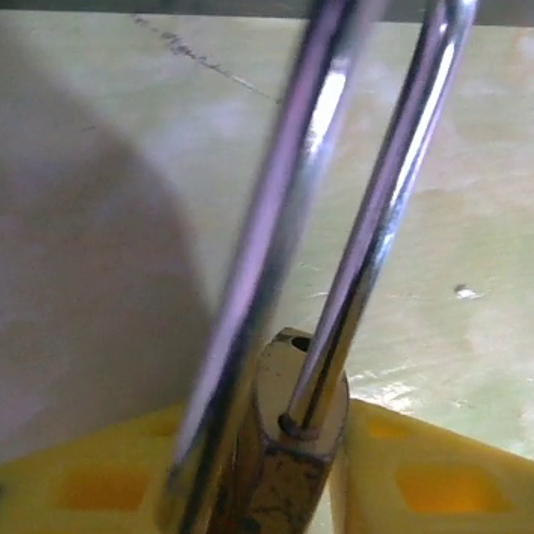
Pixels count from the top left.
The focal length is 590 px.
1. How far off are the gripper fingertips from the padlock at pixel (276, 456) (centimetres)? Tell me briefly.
About 2.5 cm straight-line.
